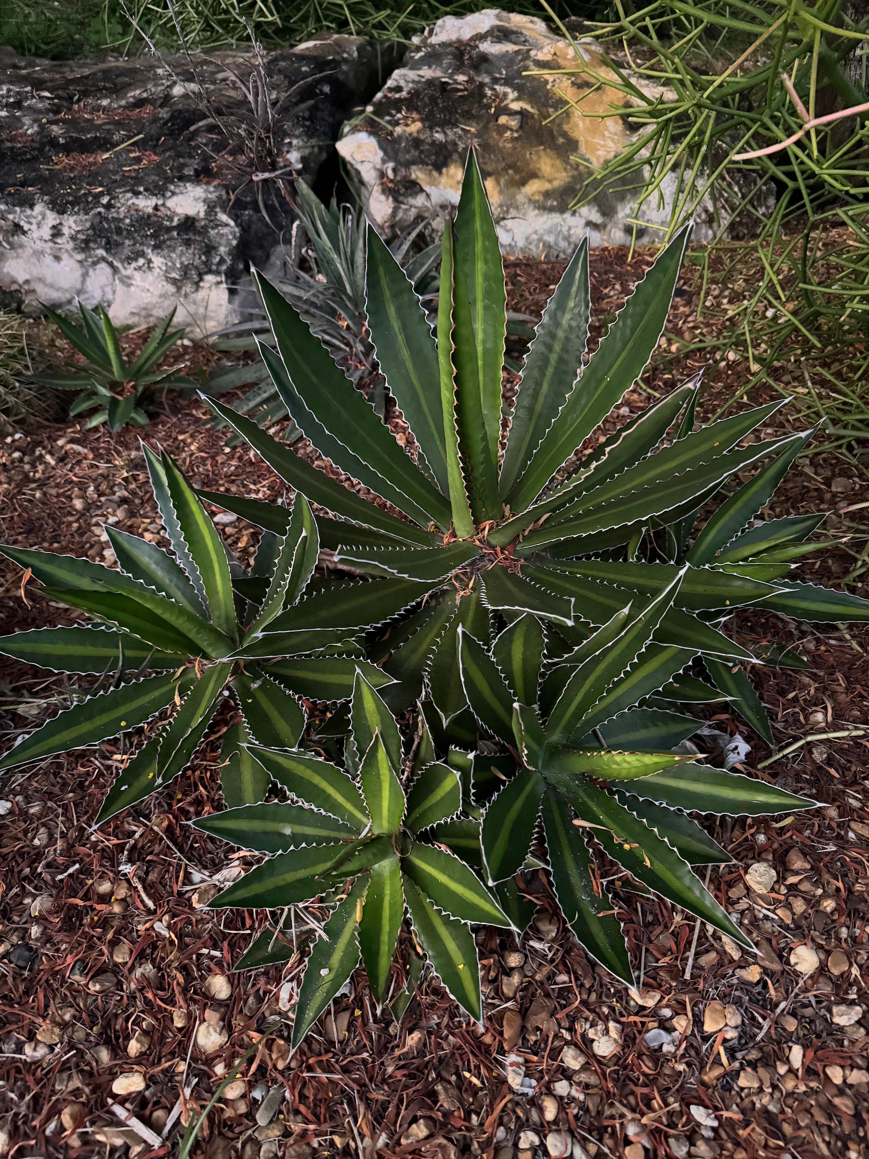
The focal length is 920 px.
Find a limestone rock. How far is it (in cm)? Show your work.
Location: (504, 138)
Opposite edges: (368, 107), (706, 208)
Span in pixels = √((706 − 368)² + (208 − 107)²) = 353 px
Actual span ≈ 68.6 cm
Depth = focal length × actual span ÷ span in pixels = 920 × 68.6 ÷ 353 = 178.8 cm
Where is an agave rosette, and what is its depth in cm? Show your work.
Location: (598, 775)
Opposite edges: (508, 629), (744, 946)
Span in pixels = √((744 − 508)² + (946 − 629)²) = 395 px
Actual span ≈ 38.6 cm
Depth = focal length × actual span ÷ span in pixels = 920 × 38.6 ÷ 395 = 89.9 cm
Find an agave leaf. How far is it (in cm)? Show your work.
Location: (478, 342)
Opposite edges: (474, 154), (481, 519)
Span in pixels = √((481 − 474)² + (519 − 154)²) = 365 px
Actual span ≈ 38.4 cm
Depth = focal length × actual span ÷ span in pixels = 920 × 38.4 ÷ 365 = 96.8 cm
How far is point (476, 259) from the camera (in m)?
0.954
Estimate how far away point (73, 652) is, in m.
1.027
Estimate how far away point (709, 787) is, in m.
0.884
